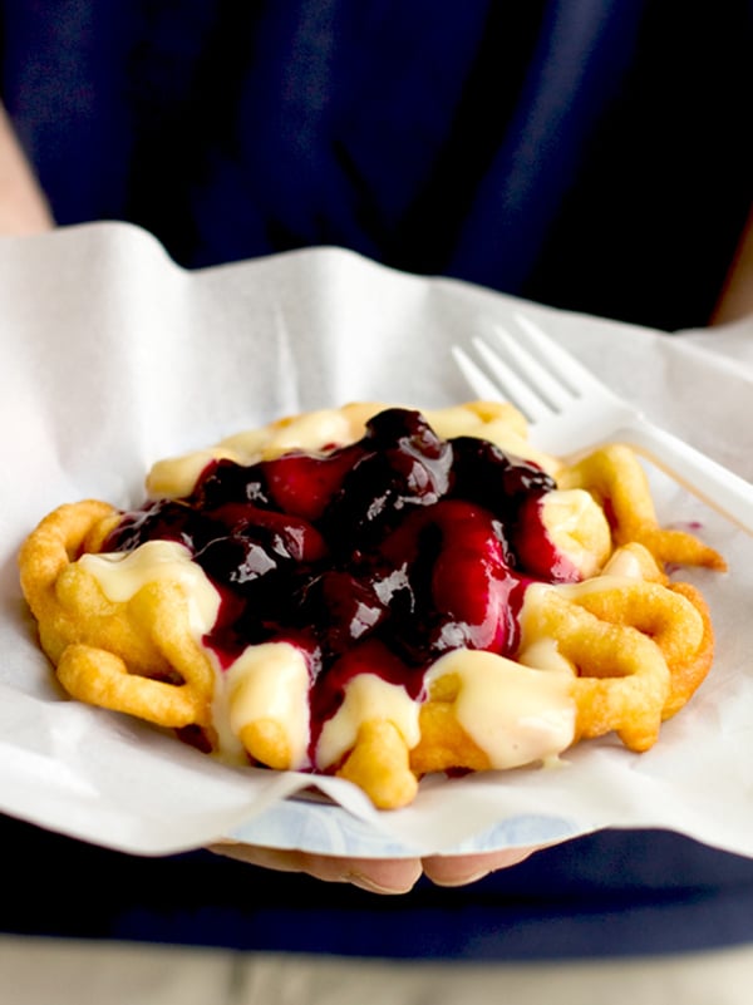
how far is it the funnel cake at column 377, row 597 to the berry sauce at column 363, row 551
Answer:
18 mm.
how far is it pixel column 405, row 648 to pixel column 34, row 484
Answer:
135 mm.
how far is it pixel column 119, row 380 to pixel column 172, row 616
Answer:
128 mm.
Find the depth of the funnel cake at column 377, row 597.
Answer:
394 mm.
